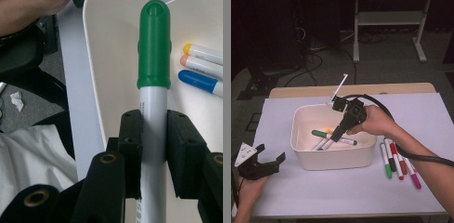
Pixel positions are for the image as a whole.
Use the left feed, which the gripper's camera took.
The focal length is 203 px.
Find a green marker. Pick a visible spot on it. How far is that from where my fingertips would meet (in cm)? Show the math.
Where the fingertips would meet: pixel (148, 123), depth: about 11.2 cm
Green marker: pixel (153, 69), depth: about 9.7 cm
Forward = object depth - fingertip depth = 9.7 - 11.2 = -1.5 cm
Right of the fingertips: about 0.1 cm
Down from the fingertips: about -2.6 cm
Total distance = sqrt(forward^2 + right^2 + down^2) = sqrt((-1.5)^2 + 0.1^2 + (-2.6)^2) = 3.0 cm
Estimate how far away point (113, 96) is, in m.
0.15
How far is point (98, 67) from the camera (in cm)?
14.6
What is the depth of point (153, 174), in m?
0.09
